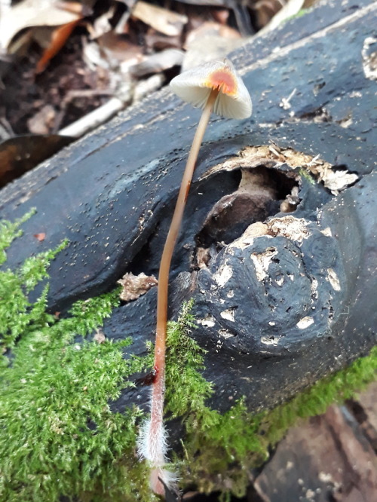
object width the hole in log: 12 millimetres.
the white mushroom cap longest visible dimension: 14 millimetres.
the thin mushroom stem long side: 75 millimetres.
